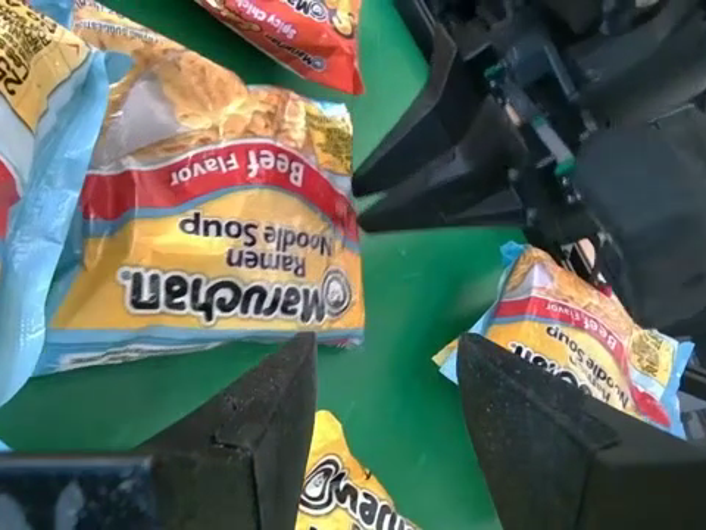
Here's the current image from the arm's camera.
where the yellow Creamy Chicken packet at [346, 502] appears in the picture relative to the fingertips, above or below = below
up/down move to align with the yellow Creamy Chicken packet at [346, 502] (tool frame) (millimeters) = down: 83
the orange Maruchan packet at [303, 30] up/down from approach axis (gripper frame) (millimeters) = up: 87
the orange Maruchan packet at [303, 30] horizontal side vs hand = left
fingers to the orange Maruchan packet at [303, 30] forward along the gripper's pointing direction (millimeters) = 167
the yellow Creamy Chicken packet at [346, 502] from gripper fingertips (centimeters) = 9.1
